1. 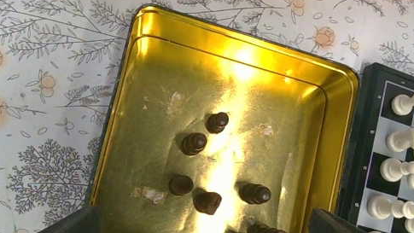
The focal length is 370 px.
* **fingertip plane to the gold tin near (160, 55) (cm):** 17.3
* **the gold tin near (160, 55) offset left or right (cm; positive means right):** -3.9
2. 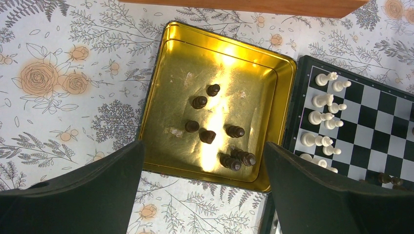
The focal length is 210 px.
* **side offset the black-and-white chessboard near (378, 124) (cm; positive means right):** 27.0
